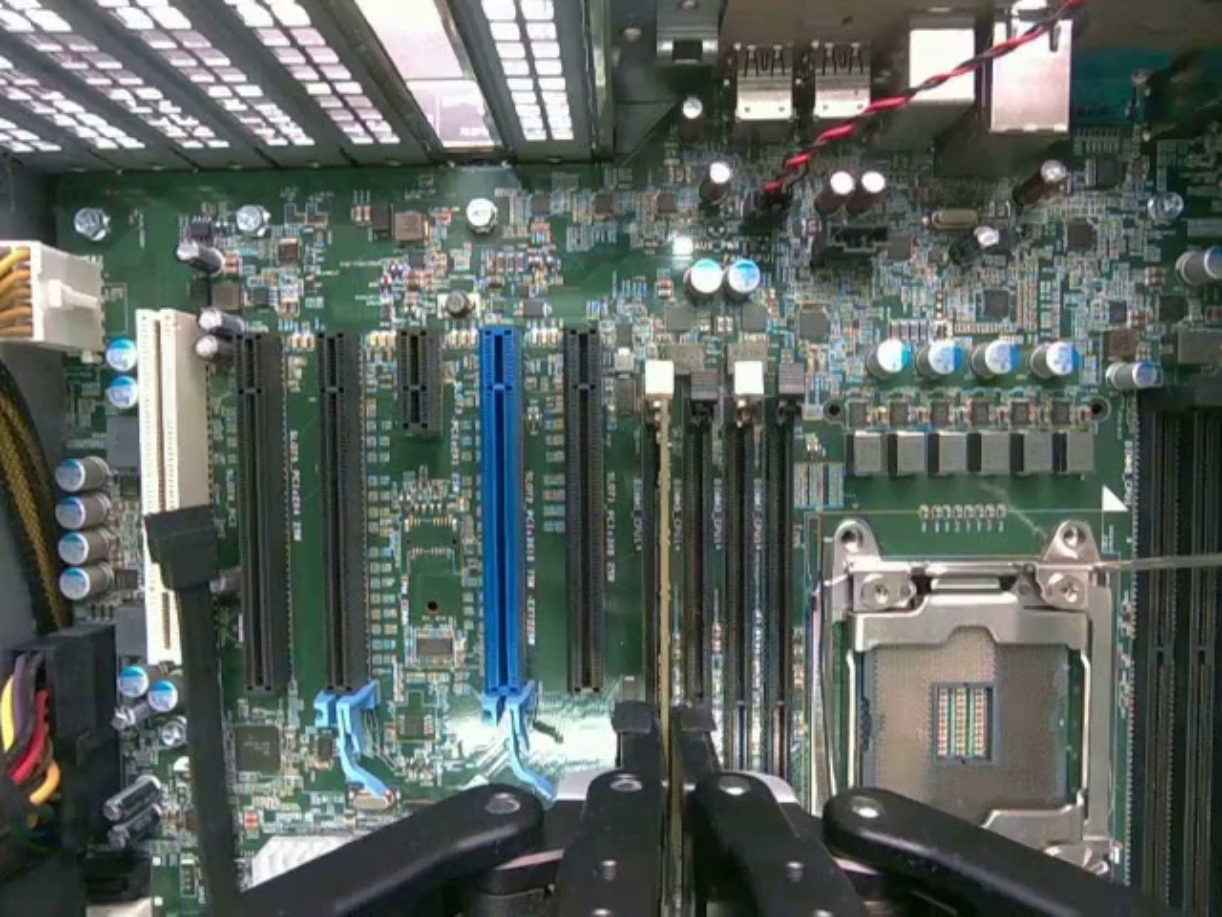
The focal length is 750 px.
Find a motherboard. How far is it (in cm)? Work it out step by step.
Position in the image: (548, 444)
Endpoints: (109, 532), (1139, 494)
Size in the image = sqrt((1139 - 109)^2 + (532 - 494)^2) = 1031 px
Physical size ≈ 26.6 cm
Distance = focal length * physical size / size in the image = 750 * 26.6 / 1031 = 19.4 cm
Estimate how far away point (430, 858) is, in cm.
8.9
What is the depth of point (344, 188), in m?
0.191
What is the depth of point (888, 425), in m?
0.190
